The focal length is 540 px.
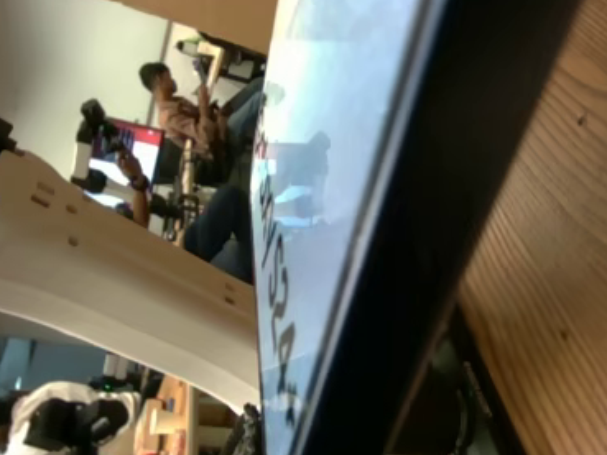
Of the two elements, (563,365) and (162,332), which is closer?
(162,332)

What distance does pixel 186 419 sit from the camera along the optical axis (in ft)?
4.887

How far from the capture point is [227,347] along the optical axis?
27.5cm

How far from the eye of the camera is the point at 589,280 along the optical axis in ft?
1.096

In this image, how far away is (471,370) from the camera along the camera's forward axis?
15.60 inches

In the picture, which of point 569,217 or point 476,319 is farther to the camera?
point 476,319

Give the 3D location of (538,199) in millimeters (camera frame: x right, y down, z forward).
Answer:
(172, -20, 392)

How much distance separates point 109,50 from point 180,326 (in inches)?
152.93

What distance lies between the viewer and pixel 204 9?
75.5 cm

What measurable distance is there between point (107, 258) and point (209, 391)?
0.096 metres

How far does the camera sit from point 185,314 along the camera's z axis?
26.1cm

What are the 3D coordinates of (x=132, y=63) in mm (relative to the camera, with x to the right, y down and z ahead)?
(-1195, -1148, 3755)

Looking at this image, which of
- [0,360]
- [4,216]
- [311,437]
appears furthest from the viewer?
[0,360]

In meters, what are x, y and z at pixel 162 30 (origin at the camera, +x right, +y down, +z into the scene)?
(-0.981, -1.368, 3.736)

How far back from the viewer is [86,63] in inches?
145.65

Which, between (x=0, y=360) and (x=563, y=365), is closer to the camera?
(x=563, y=365)

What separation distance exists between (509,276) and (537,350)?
6.3cm

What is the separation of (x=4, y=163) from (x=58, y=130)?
3954 mm

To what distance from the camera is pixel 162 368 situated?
27.4 centimetres

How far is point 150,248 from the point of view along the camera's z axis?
0.268m

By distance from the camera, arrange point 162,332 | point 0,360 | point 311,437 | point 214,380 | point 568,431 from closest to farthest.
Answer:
point 311,437 < point 162,332 < point 214,380 < point 568,431 < point 0,360

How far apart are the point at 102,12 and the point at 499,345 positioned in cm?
388.9

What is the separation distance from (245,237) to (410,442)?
1711 millimetres
